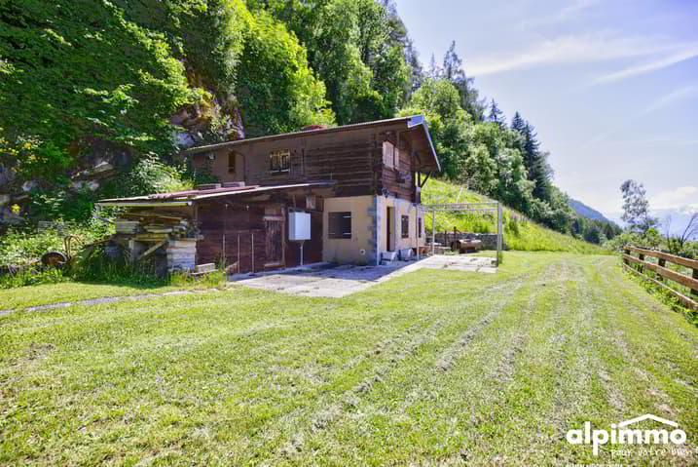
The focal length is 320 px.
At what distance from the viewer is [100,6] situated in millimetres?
14281

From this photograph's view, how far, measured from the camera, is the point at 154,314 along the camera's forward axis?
18.4 feet

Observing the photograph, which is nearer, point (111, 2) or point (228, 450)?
point (228, 450)

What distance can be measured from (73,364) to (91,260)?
22.1ft

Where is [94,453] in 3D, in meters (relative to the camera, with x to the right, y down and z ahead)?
(-1.80, 1.56, 2.26)

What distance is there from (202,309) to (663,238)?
2097 centimetres

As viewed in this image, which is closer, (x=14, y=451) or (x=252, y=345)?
(x=14, y=451)

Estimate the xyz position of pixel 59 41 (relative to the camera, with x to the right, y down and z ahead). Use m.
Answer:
(-11.52, -7.64, 12.70)

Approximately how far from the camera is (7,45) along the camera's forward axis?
11.5 metres

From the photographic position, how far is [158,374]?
344 centimetres

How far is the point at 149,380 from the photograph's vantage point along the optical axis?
330 centimetres

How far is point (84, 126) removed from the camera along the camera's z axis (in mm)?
13094

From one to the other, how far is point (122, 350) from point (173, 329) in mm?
885

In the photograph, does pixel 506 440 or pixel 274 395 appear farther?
pixel 274 395

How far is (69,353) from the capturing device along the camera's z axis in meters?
3.88

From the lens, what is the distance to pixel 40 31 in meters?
12.3

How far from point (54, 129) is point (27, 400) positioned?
1371cm

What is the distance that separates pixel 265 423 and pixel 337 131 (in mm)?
13184

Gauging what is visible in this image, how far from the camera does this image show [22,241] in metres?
9.09

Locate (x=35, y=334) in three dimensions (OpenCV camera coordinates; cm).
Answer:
(-431, 139, 438)

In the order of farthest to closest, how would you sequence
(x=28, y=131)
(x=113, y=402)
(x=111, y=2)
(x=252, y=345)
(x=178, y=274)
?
(x=111, y=2) → (x=28, y=131) → (x=178, y=274) → (x=252, y=345) → (x=113, y=402)

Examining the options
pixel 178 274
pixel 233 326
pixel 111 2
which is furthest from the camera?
pixel 111 2

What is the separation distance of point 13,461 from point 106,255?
857 cm
